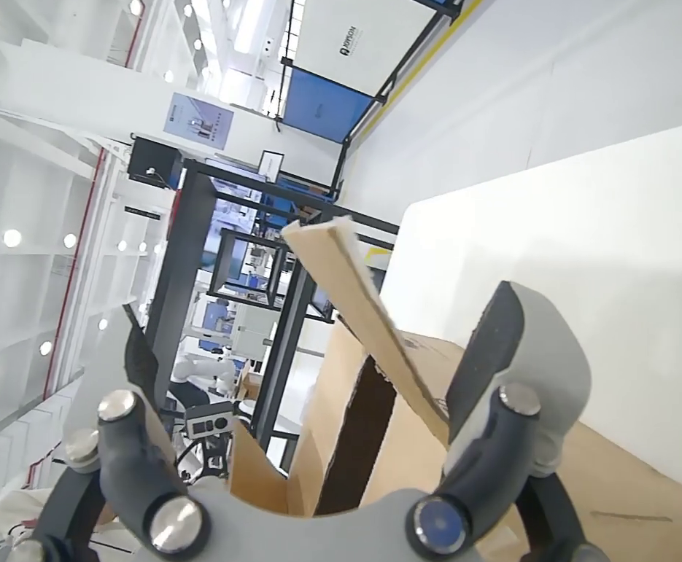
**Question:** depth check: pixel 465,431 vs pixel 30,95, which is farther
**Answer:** Pixel 30,95

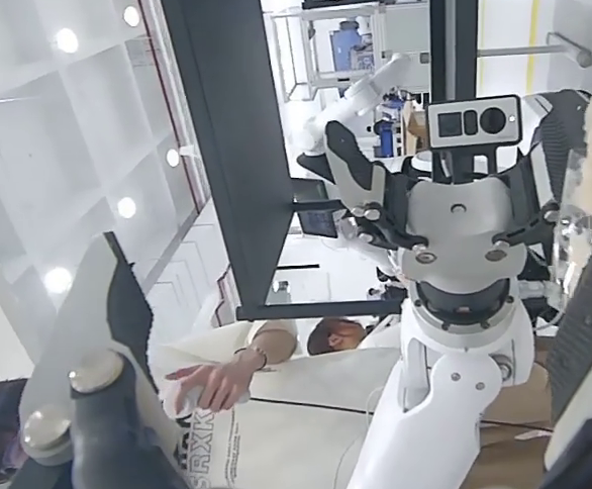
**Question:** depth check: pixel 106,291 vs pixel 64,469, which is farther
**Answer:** Pixel 106,291

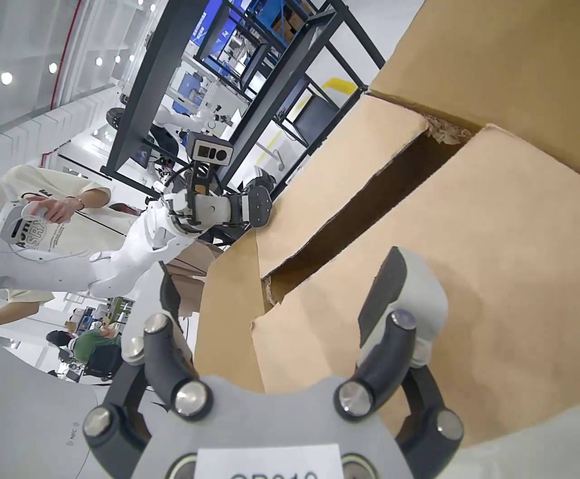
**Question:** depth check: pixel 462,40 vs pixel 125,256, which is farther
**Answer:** Pixel 125,256

